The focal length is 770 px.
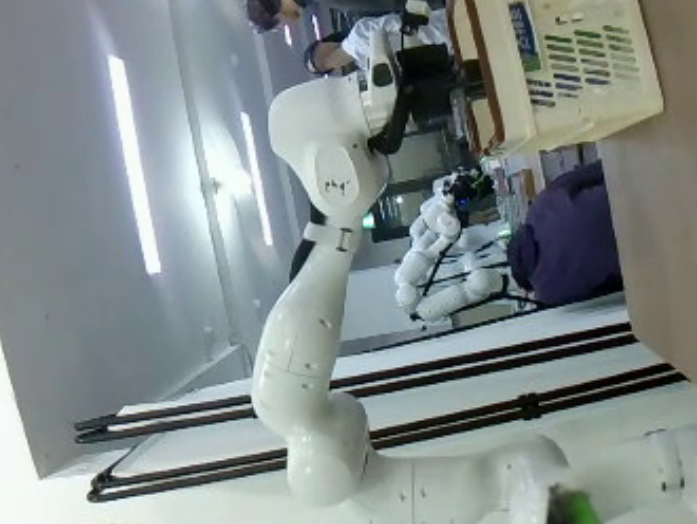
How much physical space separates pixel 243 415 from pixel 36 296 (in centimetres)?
119.0

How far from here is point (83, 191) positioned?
3.063 m

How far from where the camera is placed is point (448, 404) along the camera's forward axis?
5.917 ft

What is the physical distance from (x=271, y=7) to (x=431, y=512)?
2.467 meters

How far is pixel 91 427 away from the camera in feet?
6.697

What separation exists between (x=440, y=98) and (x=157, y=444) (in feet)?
4.840

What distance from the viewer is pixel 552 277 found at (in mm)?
2236

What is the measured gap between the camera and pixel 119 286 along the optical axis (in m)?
3.197

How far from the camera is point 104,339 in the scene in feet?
9.839

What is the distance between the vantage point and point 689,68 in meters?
0.728

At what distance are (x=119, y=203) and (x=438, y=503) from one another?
2.651 m

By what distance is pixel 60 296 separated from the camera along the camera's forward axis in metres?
2.747

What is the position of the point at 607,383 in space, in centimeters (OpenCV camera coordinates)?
(59.5, 27.4, 165.4)

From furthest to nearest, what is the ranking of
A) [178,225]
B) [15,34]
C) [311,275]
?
[178,225] > [15,34] > [311,275]

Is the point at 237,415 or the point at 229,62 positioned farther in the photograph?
the point at 229,62

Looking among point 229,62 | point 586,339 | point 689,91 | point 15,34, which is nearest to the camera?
point 689,91

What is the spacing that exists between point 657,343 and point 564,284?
1.179m

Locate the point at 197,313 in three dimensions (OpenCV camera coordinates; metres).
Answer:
(-0.788, 0.266, 3.889)

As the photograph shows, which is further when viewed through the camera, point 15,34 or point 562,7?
point 15,34

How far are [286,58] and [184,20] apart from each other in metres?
1.728

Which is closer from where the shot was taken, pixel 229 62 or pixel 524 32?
pixel 524 32

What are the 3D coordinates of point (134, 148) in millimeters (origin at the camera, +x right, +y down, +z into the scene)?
(-1042, -558, 3568)

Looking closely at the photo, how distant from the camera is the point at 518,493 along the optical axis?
1020 millimetres
